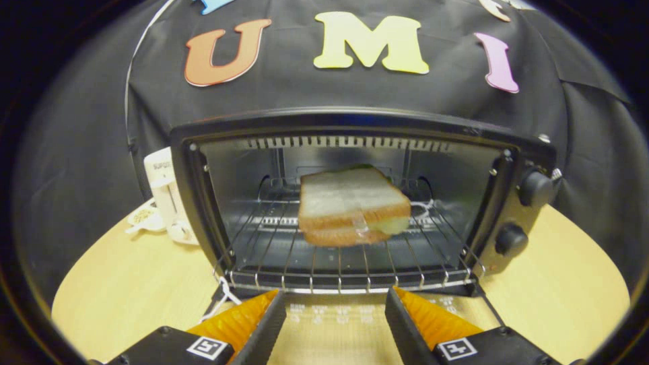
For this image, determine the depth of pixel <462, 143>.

13.3 centimeters

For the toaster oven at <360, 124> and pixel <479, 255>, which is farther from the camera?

pixel <479, 255>

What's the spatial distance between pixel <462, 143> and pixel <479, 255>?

13.5 centimeters

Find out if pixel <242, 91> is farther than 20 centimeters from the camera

yep

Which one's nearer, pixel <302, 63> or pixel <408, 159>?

pixel <408, 159>

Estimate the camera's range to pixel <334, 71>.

58.2 centimeters

